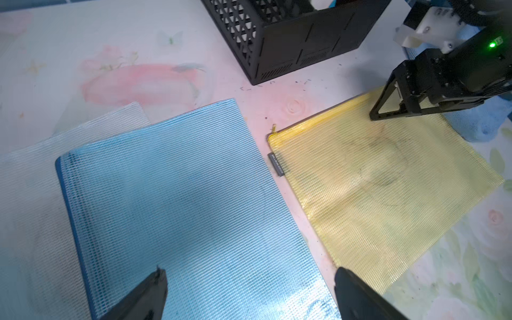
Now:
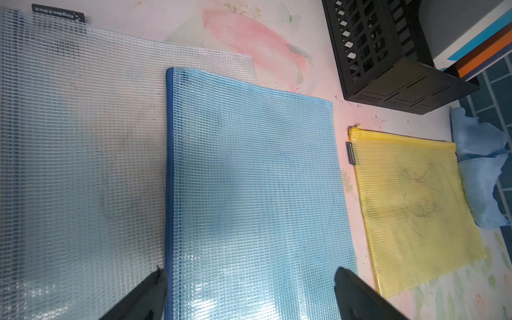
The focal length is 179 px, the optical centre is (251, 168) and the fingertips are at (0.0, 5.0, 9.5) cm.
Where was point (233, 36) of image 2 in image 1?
[116, 93]
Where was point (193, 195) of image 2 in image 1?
[109, 257]
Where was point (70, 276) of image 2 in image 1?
out of view
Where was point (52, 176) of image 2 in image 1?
out of view
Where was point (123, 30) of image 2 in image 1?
[13, 147]
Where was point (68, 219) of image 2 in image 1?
out of view
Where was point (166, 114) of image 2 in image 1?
[66, 199]
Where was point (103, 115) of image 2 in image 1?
[15, 227]
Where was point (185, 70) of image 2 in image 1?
[71, 152]
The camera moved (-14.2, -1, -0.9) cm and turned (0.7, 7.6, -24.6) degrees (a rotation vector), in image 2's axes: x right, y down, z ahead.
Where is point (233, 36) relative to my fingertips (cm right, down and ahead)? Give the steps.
Match in image 1: (116, 93)
Lens distortion: small
Corrected for the turn = (116, 93) rotated by (-0.7, -7.6, 24.6) degrees = (126, 29)
Disparity in x = 126 - 233 = -107 px
Pixels from centre = 126 - 251 = -125 px
Depth = (focal length * move right - pixels from centre * move ahead) / disparity = (179 * (-14.2) - (-125) * (-0.9)) / (-107) = (-2541.8 - 112.5) / (-107) = -2654.3 / (-107) = 24.8 cm
Right of the camera ~ -2.5 cm
Down from the camera ~ -17.1 cm
Offset = (right, down, depth) - fingertips = (-2.5, -17.1, 24.8) - (0.0, 5.0, 9.5) = (-2.5, -22.1, 15.3) cm
Between the fingers? no
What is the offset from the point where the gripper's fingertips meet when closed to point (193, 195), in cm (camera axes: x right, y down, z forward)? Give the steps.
Match in image 1: (109, 257)
Lens distortion: small
Corrected for the turn = (109, 257) rotated by (-0.7, -7.6, 24.6) degrees = (35, 190)
Disparity in x = 35 - 193 = -158 px
Pixels from centre = 35 - 251 = -216 px
Depth = (focal length * move right - pixels from centre * move ahead) / disparity = (179 * (-14.2) - (-216) * (-0.9)) / (-158) = (-2541.8 - 194.4) / (-158) = -2736.2 / (-158) = 17.3 cm
Right of the camera = (x - centre x) * depth / focal length = (193 - 251) * 17.3 / 179 = -5.6 cm
Down from the camera = (y - centre y) * depth / focal length = (195 - 168) * 17.3 / 179 = 2.6 cm
Offset = (right, down, depth) - fingertips = (-5.6, 2.6, 17.3) - (0.0, 5.0, 9.5) = (-5.6, -2.4, 7.8) cm
Between the fingers? no
